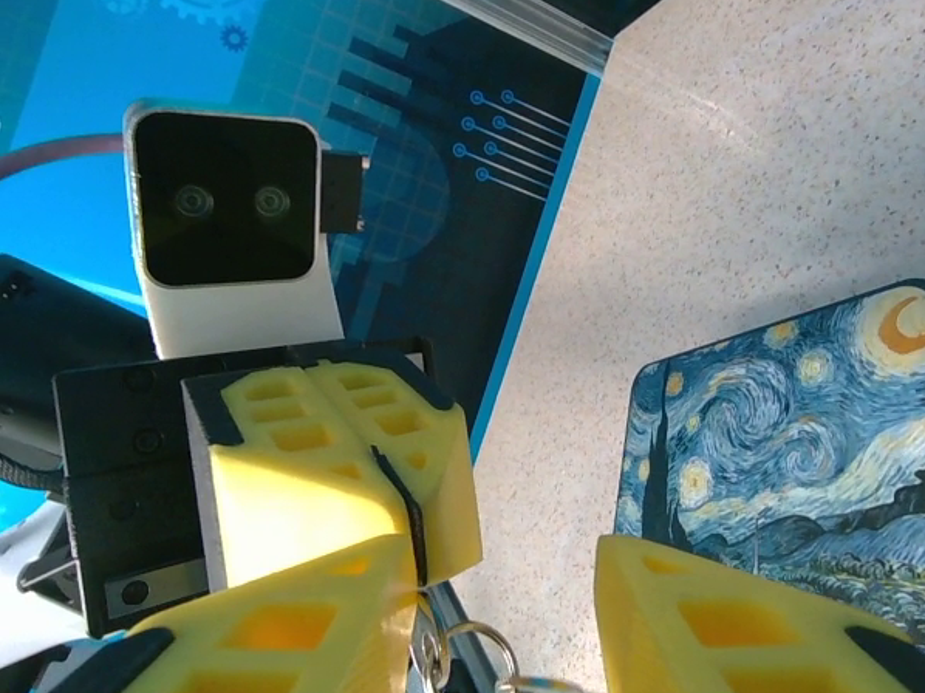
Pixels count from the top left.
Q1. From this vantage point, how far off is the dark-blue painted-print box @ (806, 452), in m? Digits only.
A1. 0.224

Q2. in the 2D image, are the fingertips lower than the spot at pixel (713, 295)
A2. yes

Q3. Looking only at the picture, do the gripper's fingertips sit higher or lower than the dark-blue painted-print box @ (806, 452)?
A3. lower

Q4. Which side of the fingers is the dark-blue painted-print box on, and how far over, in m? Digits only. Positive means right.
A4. +0.115

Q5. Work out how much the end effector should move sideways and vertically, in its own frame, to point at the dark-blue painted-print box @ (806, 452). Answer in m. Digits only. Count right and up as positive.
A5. +0.115, -0.065

